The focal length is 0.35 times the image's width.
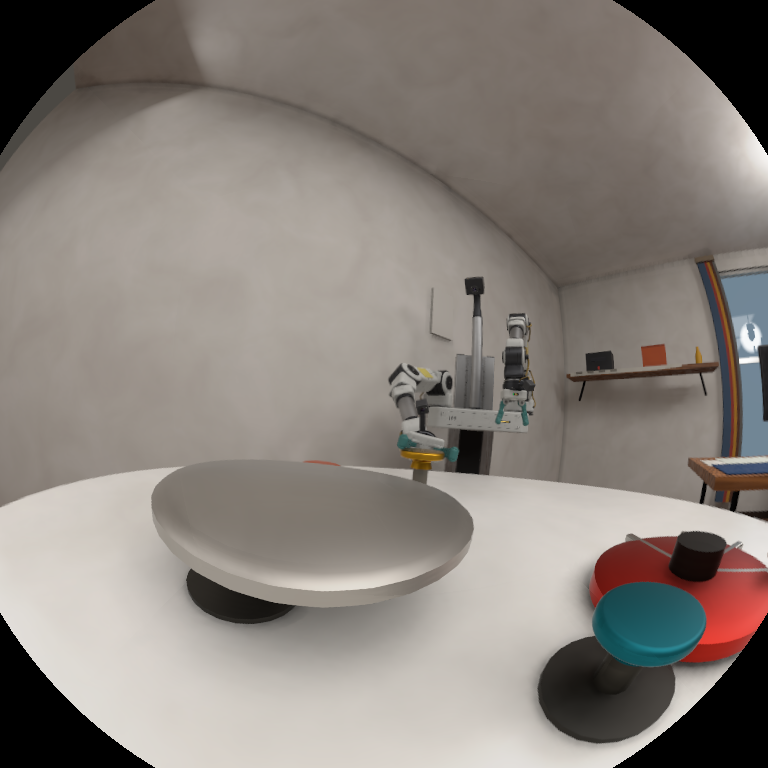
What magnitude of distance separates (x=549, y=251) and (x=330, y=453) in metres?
2.996

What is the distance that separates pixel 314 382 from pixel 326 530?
1059 mm

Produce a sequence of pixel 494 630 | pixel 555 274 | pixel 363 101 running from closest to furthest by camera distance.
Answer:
pixel 494 630, pixel 363 101, pixel 555 274

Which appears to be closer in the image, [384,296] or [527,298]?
[384,296]

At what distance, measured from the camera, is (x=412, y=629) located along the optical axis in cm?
13.4

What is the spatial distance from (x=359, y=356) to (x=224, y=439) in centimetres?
71.6

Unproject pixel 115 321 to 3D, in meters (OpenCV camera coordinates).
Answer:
(-1.054, -0.245, 0.660)

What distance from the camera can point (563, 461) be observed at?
8.880ft

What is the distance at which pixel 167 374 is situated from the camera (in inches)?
31.41

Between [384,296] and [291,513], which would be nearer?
[291,513]

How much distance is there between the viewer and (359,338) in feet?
4.211

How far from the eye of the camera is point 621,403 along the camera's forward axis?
2.197 meters

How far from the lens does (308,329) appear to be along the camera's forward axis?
1141mm

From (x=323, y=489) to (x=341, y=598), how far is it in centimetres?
12.9

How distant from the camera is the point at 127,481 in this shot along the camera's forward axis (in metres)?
0.260

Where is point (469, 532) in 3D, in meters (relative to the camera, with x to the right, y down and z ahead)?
(0.053, 0.092, 0.144)

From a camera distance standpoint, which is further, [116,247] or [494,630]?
[116,247]

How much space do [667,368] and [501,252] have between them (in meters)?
1.959

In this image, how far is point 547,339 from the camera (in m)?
2.599

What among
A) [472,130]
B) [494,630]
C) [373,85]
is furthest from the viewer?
[472,130]

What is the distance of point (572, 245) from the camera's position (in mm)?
2130

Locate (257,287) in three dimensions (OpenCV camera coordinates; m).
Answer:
(-0.540, -0.412, 1.013)

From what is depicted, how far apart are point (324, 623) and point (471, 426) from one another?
921 mm
